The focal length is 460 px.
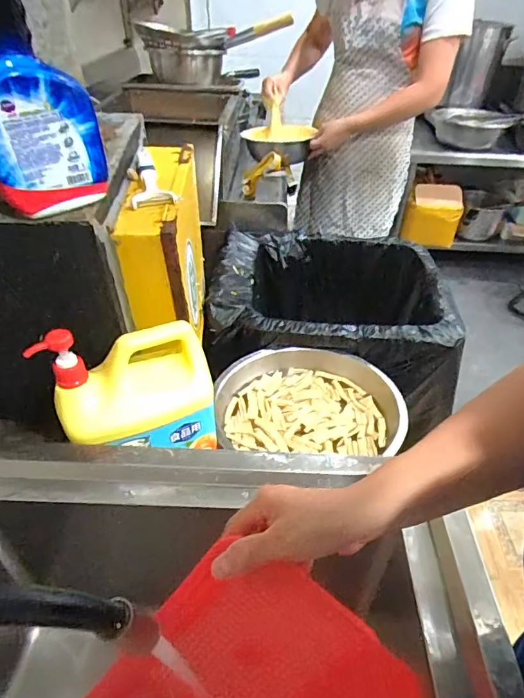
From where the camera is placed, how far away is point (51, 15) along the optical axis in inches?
22.29

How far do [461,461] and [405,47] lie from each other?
4.350ft

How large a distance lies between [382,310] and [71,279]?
854 millimetres

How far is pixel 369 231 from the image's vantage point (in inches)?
60.12

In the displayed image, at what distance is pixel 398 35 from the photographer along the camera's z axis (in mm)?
1295

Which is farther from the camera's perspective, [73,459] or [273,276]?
[273,276]

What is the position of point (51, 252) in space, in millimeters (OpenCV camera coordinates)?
(-261, -116, 591)

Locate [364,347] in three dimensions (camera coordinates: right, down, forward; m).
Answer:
(0.203, 0.002, 0.901)

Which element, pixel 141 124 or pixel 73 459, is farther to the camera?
pixel 141 124

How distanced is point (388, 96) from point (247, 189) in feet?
1.530

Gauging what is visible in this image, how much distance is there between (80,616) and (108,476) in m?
0.307

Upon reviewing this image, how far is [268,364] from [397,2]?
1.047 metres

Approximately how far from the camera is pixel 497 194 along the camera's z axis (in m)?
2.451

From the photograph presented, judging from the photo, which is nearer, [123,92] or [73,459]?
[73,459]

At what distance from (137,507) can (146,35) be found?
1600 millimetres

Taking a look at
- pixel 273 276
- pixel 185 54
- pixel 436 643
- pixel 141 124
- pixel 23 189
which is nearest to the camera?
pixel 436 643

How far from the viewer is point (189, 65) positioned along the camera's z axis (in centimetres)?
167.3

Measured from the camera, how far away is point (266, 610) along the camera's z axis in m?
0.410

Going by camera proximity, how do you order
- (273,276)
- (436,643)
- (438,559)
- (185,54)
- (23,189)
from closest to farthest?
(436,643) < (438,559) < (23,189) < (273,276) < (185,54)

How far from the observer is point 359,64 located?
136.1cm

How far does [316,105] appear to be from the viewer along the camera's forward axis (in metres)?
1.563

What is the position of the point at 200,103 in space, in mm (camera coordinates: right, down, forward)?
(-223, -885, 1783)

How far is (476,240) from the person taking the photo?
2.529m
